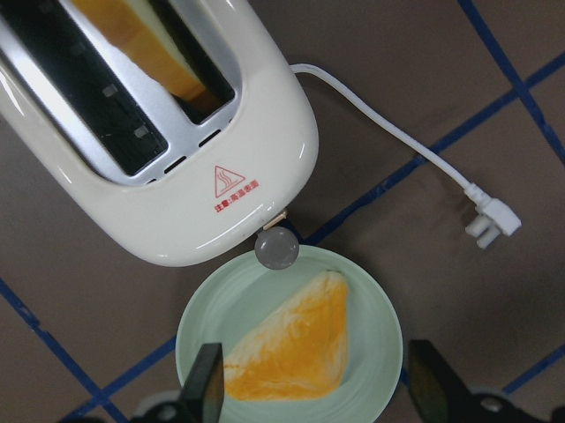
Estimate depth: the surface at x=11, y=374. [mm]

Relative to the camera, the surface at x=11, y=374 sits at a depth of 374mm.

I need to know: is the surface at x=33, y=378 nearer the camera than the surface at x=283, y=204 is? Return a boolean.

false

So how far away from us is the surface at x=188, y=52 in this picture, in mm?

The surface at x=188, y=52 has a depth from the camera of 204mm.

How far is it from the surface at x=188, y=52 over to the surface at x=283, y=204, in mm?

Measured point to point, the surface at x=188, y=52 and the surface at x=283, y=204 are 90mm apart.

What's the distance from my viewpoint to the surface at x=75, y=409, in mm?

The surface at x=75, y=409 is at a depth of 381mm.

